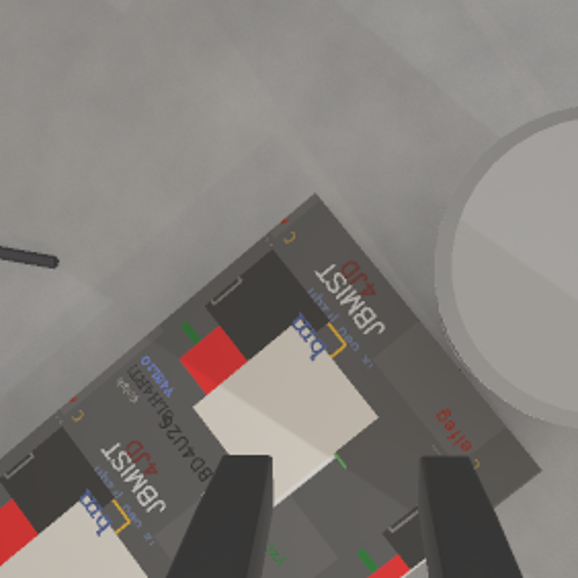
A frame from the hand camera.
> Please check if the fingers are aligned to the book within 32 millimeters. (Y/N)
N
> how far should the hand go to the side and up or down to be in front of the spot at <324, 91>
left by 9 millimeters, then up by 47 millimeters
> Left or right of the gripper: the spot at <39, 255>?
left
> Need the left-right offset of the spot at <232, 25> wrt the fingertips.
left by 46 millimeters
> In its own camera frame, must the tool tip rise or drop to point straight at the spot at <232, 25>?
up
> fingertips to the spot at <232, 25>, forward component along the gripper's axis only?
223 millimeters
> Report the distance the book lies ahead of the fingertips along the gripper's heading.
153 millimeters
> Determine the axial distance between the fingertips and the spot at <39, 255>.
196 millimeters
